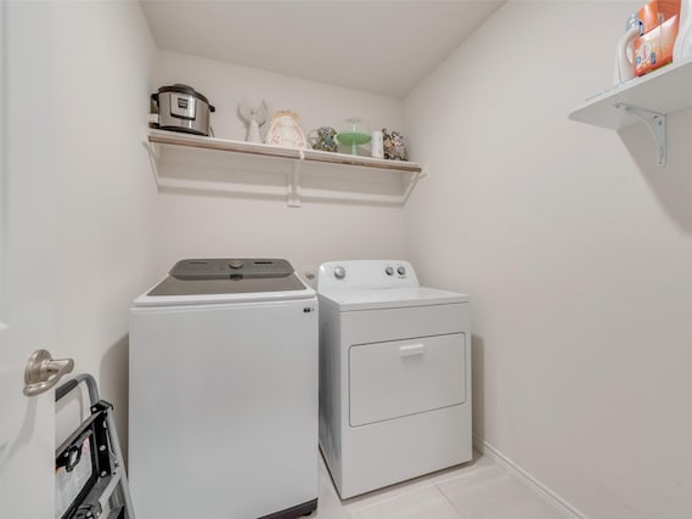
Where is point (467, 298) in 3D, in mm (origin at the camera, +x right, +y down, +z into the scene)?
(659, 209, 1633)

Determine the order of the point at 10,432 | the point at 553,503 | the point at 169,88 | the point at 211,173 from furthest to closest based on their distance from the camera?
1. the point at 211,173
2. the point at 169,88
3. the point at 553,503
4. the point at 10,432

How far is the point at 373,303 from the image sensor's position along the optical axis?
1.47m

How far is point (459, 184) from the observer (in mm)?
1934

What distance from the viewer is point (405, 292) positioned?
187cm

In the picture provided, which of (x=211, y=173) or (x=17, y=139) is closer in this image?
(x=17, y=139)

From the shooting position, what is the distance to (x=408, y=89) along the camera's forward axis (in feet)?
8.09

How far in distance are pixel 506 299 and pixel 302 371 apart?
110 centimetres

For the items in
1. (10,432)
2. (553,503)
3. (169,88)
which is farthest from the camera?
(169,88)

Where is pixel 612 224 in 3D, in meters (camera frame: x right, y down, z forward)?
(1.01, -0.13, 1.12)

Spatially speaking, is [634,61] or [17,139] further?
[634,61]

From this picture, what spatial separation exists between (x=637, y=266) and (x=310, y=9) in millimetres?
1929

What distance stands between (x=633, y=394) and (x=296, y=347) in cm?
129

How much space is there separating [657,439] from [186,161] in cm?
268

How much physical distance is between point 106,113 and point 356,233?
1.64 metres

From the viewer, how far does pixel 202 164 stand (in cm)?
212

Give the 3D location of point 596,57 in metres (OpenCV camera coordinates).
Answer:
(0.98, -0.79, 1.16)

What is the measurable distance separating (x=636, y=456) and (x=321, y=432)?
4.73 ft

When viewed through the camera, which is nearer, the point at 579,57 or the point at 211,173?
the point at 579,57

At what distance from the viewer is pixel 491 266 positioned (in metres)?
1.68

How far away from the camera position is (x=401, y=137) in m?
2.53

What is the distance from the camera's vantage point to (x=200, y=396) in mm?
1225

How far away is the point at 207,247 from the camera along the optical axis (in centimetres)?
213
